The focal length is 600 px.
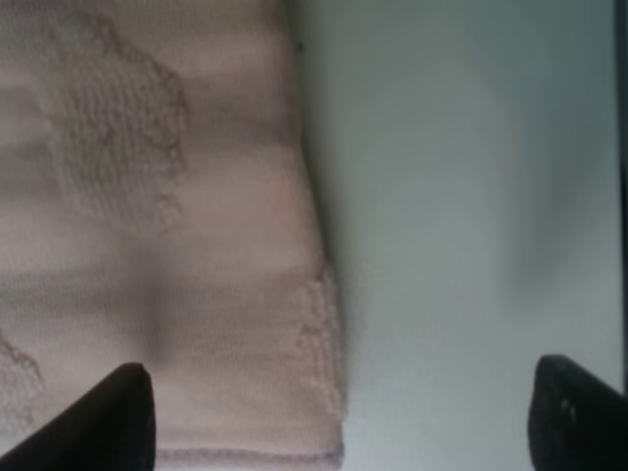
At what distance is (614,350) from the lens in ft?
0.457

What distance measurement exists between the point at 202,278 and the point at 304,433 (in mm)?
46

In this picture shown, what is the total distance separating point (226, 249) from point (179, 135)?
2.7 centimetres

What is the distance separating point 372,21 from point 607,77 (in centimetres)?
4.9

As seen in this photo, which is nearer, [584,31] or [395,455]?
[584,31]

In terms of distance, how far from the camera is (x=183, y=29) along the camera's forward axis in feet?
0.397

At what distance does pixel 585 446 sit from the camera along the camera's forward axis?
0.295 ft

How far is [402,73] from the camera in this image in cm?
12.5

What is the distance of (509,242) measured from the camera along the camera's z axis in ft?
0.437

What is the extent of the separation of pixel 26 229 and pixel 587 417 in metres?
0.120

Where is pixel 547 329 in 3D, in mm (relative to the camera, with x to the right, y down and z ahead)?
(54, 22, 139)

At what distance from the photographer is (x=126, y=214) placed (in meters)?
0.134

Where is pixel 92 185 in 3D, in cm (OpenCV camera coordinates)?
(-4.8, -1.0, 13.2)

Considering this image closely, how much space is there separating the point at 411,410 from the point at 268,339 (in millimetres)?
40

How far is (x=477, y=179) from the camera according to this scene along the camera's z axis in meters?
0.130

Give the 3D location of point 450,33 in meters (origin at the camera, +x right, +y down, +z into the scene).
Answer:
(0.028, -0.040, 0.121)

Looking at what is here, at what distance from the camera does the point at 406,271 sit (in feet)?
0.451

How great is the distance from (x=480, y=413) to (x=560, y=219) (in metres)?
0.051

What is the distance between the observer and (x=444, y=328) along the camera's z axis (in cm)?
14.1
